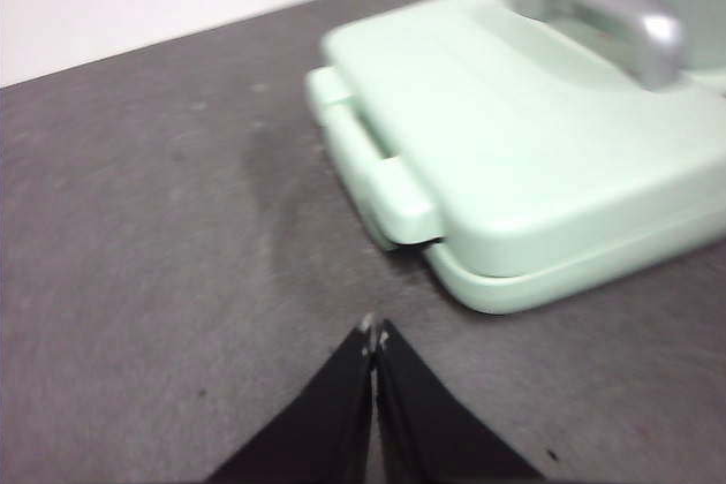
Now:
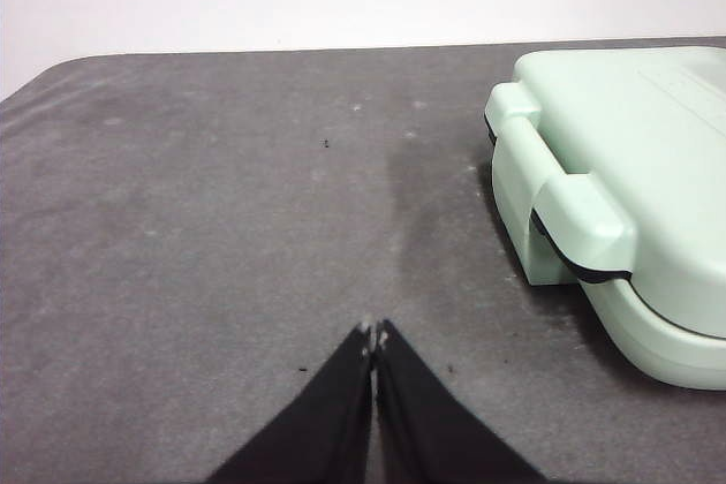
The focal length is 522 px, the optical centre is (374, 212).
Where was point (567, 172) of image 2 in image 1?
[385, 155]
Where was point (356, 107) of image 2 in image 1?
[198, 107]
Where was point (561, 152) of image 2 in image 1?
[379, 134]
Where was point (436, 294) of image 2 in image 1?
[308, 284]
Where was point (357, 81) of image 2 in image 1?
[195, 75]
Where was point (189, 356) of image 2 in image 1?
[96, 417]
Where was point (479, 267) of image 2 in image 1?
[342, 247]
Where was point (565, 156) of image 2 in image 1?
[382, 137]
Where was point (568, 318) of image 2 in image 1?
[421, 272]
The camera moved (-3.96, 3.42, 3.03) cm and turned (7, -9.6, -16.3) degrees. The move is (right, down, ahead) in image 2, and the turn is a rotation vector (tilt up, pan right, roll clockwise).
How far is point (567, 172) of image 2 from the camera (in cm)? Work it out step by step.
Same point in image 1: (385, 155)
Lens distortion: small
With the camera's turn undone = (385, 155) rotated by (-7, 9.6, 16.3) degrees = (479, 236)
Shift in x = 479 − 567 = -88 px
Pixels from centre = 479 − 374 = 105 px
Depth = (focal length × move right − pixels from centre × move ahead) / shift = (522 × (-3.96) − 105 × 3.03) / (-88) = (-2067.12 − 318.15) / (-88) = -2385.27 / (-88) = 27.1 cm
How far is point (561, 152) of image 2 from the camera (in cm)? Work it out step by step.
Same point in image 1: (379, 134)
Lens distortion: small
With the camera's turn undone = (379, 134) rotated by (-7, 9.6, 16.3) degrees = (479, 214)
Shift in x = 479 − 561 = -82 px
Pixels from centre = 479 − 374 = 105 px
Depth = (focal length × move right − pixels from centre × move ahead) / shift = (522 × (-3.96) − 105 × 3.03) / (-82) = (-2067.12 − 318.15) / (-82) = -2385.27 / (-82) = 29.1 cm
